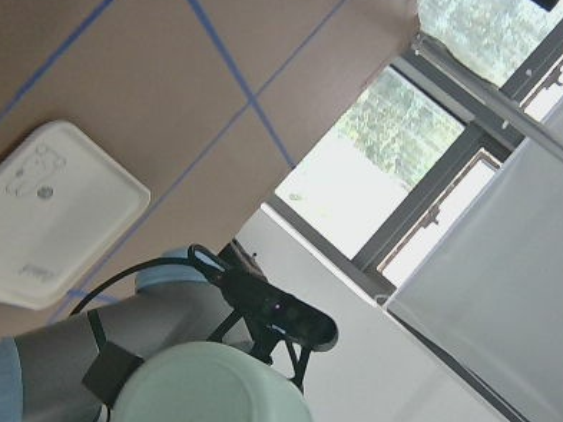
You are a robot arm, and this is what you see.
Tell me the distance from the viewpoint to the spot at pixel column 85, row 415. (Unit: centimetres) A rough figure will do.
The spot at pixel column 85, row 415 is at a depth of 50 cm.
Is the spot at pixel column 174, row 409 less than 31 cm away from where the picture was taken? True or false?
False.
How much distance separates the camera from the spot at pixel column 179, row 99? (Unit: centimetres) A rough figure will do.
Measured from the camera, the spot at pixel column 179, row 99 is 89 cm away.
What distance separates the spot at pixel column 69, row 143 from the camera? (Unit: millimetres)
The spot at pixel column 69, row 143 has a depth from the camera of 763 mm.
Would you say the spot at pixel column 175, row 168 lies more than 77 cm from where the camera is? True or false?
True.
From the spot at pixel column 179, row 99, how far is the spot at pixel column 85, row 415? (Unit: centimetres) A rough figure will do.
Between the spot at pixel column 179, row 99 and the spot at pixel column 85, row 415, the distance is 49 cm.
